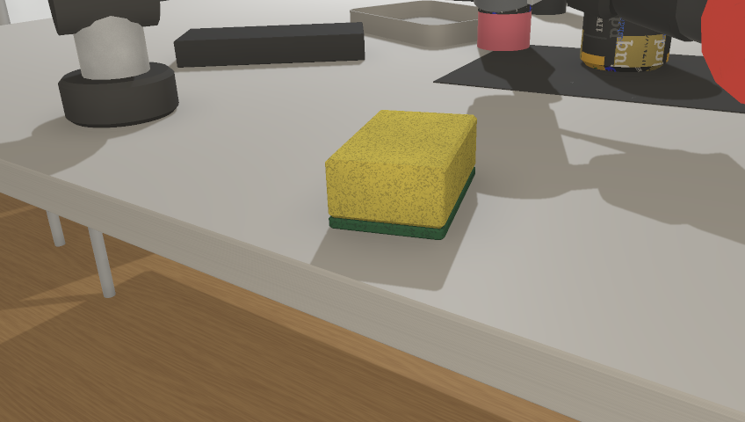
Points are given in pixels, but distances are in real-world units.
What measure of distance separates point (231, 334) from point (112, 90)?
1.031m

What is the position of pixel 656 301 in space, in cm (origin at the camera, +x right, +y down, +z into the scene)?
(11.7, 3.7, 27.5)

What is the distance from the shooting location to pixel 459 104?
55.9 cm

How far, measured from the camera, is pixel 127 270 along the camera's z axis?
5.766ft

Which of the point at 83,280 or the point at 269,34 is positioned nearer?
the point at 269,34

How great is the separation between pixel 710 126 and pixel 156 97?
42.2cm

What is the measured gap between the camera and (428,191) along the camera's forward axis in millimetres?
322

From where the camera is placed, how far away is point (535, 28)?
0.885m

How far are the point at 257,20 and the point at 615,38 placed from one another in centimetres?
58.9

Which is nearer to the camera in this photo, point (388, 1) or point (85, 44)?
point (85, 44)

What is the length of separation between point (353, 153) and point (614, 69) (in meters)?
0.400

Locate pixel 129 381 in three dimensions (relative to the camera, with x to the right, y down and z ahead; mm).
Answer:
(-485, 342, 1334)

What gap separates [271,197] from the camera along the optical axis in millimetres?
389

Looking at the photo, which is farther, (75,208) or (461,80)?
(461,80)

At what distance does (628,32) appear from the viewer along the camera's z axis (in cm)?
61.9

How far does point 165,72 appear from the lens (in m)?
0.549

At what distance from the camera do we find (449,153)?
13.19 inches
